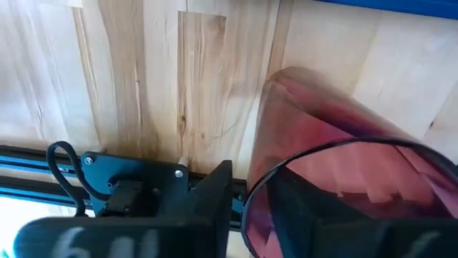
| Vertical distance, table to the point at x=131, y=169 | 1in. |
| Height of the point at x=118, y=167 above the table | 1in. |
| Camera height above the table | 9in. |
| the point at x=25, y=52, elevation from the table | 0in. |
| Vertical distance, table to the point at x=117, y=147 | 0in. |
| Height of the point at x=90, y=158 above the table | 1in. |
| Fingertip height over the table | 6in. |
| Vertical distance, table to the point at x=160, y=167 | 1in. |
